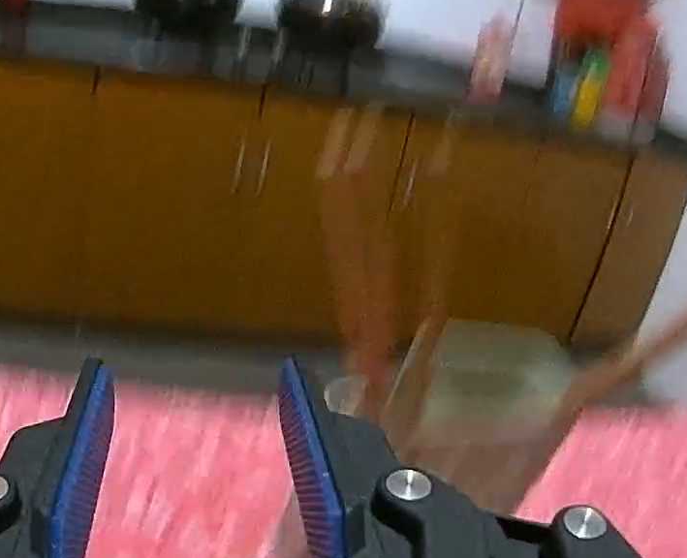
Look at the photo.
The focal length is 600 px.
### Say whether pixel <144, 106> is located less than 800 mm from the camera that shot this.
Nope.

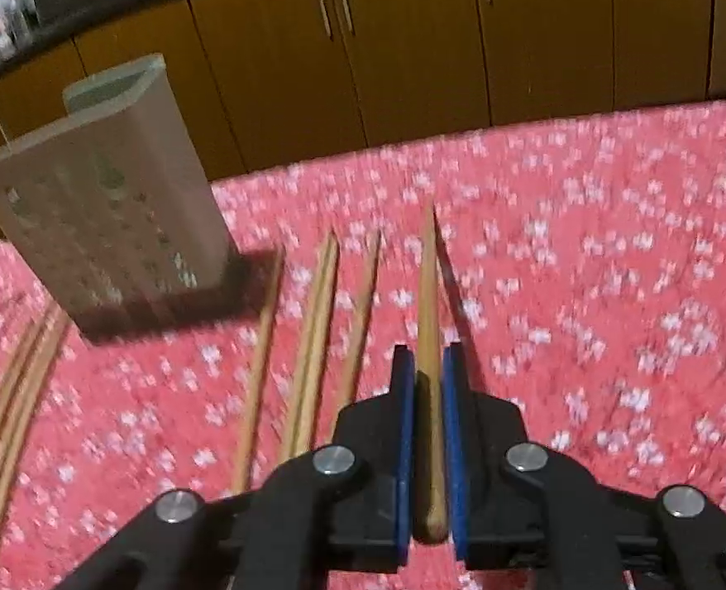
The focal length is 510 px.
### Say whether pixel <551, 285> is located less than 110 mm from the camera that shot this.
Nope.

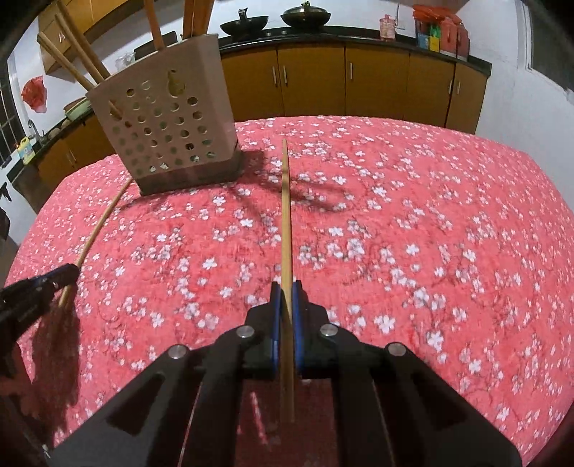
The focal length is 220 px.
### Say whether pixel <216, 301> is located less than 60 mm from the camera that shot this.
Nope.

